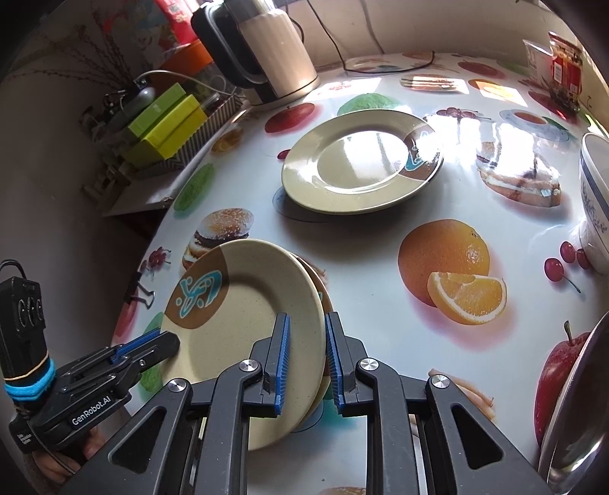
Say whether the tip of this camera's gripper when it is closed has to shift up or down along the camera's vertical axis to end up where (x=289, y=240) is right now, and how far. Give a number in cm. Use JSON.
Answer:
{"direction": "up", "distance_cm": 5.2}

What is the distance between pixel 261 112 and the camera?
36.8cm

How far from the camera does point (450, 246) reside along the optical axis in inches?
5.30

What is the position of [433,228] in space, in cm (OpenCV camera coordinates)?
(9.0, -2.1, 14.5)

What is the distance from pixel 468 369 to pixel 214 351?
0.550 ft

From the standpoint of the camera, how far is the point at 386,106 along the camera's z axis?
0.771ft

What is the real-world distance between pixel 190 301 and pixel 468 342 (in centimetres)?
20.2

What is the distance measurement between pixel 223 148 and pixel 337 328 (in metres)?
0.354

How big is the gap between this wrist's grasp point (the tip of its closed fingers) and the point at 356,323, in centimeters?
3.3

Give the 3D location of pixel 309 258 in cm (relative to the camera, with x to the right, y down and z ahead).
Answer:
(0.4, 0.0, 17.5)

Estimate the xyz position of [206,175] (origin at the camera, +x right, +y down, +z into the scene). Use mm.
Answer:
(-147, -126, 317)

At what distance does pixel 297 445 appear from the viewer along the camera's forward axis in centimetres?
11.3

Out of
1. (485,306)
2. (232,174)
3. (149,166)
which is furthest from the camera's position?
(149,166)

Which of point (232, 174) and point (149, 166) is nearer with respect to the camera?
point (232, 174)

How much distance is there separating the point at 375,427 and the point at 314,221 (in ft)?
0.526

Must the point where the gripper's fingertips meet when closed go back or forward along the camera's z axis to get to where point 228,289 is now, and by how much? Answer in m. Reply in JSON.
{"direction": "forward", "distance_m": 0.037}

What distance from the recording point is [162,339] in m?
0.148

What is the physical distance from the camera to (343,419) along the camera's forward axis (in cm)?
11.3

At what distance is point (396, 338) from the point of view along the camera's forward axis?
0.409ft

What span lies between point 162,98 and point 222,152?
23.9 cm

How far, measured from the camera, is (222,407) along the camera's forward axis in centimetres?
5.6

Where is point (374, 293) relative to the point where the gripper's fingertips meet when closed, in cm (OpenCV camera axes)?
(4.4, -1.5, 1.4)

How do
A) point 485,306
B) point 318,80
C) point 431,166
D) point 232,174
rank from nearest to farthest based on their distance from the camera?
point 485,306, point 431,166, point 232,174, point 318,80

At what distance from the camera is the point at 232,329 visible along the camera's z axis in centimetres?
15.3

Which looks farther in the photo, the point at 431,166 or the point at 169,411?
the point at 431,166

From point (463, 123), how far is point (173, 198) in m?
0.457

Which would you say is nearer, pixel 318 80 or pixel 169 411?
pixel 169 411
